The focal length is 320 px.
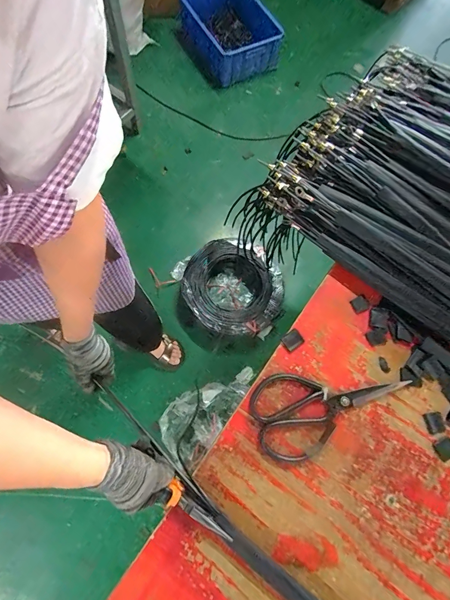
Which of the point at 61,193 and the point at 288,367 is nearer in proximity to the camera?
the point at 61,193

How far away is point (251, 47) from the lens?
5.326 ft

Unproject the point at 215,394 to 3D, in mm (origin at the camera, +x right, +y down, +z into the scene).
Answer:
(-35, 340, 1185)

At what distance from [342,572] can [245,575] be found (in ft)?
0.396

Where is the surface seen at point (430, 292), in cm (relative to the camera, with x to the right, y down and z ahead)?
(30.9, -1.3, 48.9)

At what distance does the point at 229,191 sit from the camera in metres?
1.540

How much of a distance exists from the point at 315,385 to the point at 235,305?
842 millimetres

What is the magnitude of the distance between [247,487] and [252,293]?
92.7 cm

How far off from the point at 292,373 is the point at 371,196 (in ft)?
1.045

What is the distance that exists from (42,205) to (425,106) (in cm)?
70.2

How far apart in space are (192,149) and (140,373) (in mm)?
1069

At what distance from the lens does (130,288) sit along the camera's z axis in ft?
2.412

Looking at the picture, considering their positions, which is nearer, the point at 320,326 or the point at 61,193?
the point at 61,193

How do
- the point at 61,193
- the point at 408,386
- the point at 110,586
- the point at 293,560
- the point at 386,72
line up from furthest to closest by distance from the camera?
the point at 110,586
the point at 386,72
the point at 408,386
the point at 293,560
the point at 61,193

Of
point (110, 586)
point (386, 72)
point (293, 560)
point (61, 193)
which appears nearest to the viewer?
point (61, 193)

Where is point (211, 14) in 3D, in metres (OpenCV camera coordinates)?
(-0.078, -1.630, 1.778)

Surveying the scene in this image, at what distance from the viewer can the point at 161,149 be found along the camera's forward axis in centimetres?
152.8

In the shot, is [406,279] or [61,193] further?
[406,279]

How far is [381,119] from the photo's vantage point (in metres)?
0.580

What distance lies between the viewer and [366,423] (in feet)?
1.527

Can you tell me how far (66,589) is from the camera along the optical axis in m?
0.977

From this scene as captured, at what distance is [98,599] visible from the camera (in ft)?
3.168

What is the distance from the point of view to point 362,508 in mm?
434
